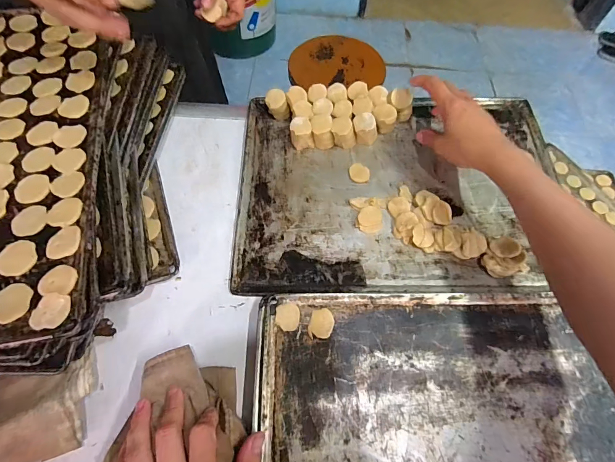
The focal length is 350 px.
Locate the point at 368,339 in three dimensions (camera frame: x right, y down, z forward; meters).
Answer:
(0.069, 0.121, 0.390)

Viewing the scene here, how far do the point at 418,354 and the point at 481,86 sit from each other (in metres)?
1.75

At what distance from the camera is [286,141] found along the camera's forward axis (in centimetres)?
53.9

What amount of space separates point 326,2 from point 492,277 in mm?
1958

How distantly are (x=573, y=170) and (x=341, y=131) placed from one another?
2.067ft

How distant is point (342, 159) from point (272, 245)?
175 mm

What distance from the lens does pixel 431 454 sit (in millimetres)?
343

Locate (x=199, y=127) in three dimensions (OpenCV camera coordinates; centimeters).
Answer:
(-17.2, -16.4, 55.1)

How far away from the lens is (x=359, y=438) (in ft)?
1.15

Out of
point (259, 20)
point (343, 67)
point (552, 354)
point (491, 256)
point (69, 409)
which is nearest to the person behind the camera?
point (69, 409)

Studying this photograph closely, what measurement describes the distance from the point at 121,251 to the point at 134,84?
253 mm

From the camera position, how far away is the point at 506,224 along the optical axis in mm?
476

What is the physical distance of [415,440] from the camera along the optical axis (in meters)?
0.35

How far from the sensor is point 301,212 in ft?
1.58

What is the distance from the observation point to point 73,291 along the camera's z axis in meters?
0.29

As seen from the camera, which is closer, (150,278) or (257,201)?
(150,278)

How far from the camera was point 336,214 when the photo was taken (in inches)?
18.98

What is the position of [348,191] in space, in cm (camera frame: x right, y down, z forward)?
(5.9, -5.7, 50.0)

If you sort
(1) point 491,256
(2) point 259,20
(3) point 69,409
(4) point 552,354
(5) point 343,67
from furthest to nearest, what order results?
(2) point 259,20 → (5) point 343,67 → (1) point 491,256 → (4) point 552,354 → (3) point 69,409

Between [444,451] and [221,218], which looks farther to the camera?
[221,218]

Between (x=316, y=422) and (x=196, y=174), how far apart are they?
361mm

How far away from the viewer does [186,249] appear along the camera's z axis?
1.485 ft

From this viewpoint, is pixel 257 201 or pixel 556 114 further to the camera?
pixel 556 114
